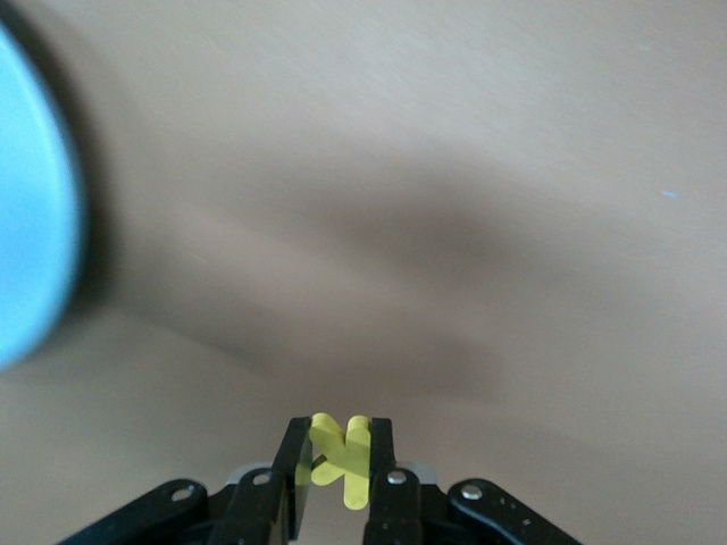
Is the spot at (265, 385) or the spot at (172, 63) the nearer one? The spot at (172, 63).
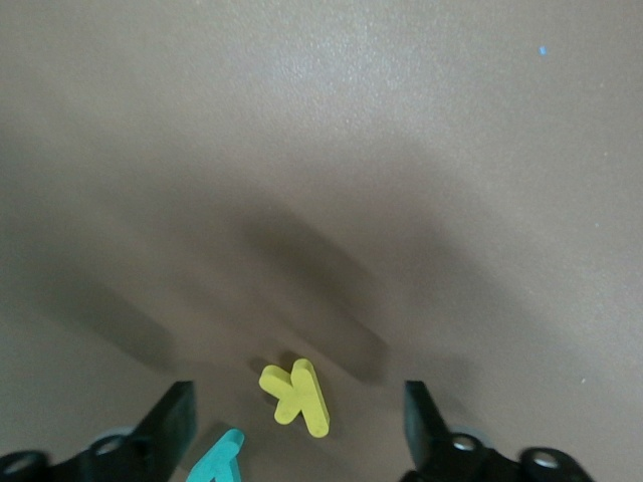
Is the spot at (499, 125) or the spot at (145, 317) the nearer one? The spot at (499, 125).
